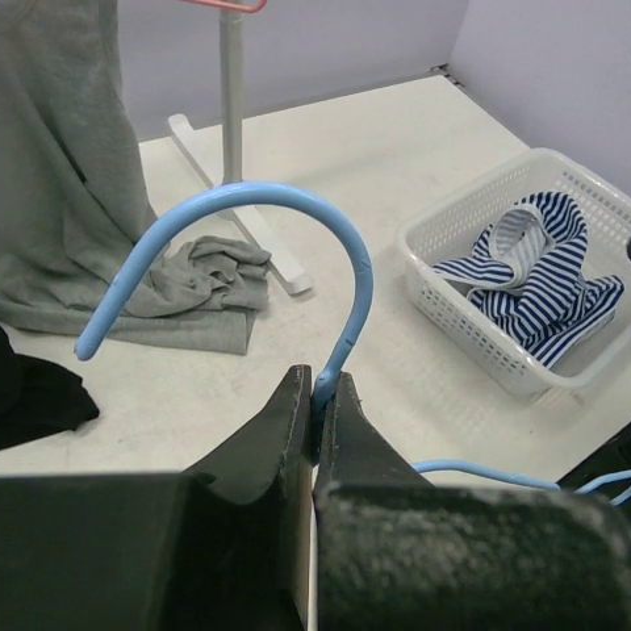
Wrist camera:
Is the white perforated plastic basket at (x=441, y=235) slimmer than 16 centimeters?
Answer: No
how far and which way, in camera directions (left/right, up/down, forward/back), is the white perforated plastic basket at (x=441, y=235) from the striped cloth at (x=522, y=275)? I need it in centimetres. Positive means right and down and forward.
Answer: (-7.6, -5.8, +8.1)
